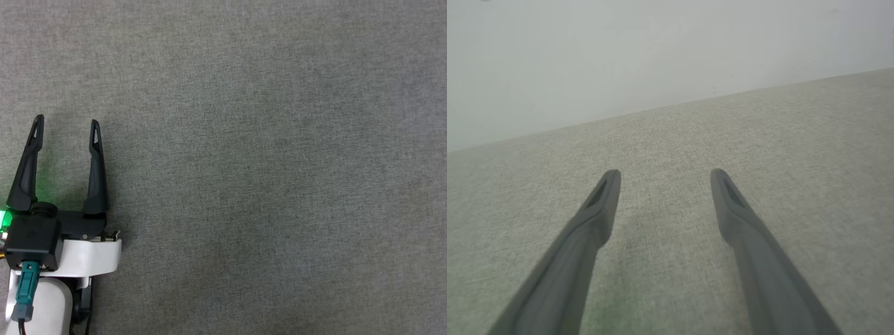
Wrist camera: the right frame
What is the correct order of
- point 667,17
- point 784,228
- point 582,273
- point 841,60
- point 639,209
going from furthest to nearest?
point 841,60, point 667,17, point 639,209, point 784,228, point 582,273

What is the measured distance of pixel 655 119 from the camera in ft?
0.833

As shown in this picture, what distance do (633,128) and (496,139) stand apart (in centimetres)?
38.2

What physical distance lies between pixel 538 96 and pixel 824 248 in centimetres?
49.0

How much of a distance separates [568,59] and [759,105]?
13.71 inches

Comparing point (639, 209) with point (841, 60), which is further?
point (841, 60)

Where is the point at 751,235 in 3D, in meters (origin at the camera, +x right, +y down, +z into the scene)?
(0.026, 0.021, 0.071)

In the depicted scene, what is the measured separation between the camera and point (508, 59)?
38.5 centimetres

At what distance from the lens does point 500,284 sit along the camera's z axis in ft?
0.365

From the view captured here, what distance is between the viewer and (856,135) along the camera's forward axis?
0.560 ft

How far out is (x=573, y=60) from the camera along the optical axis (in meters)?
0.406

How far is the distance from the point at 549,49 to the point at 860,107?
46.2 cm

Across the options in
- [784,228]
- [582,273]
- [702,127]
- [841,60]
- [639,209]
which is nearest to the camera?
[582,273]

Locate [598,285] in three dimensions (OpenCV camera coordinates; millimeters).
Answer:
(-33, 54, 105)

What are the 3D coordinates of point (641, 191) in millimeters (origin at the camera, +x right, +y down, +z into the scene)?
(-19, 16, 151)

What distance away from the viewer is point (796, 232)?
112 millimetres

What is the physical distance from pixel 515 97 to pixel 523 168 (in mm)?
303

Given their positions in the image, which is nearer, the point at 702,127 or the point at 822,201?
the point at 822,201

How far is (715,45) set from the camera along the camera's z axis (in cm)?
43.8

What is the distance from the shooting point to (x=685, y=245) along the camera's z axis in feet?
0.378

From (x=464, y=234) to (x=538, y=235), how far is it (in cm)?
5.5

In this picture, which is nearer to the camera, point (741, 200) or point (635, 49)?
point (741, 200)

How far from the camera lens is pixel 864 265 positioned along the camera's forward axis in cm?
9.4
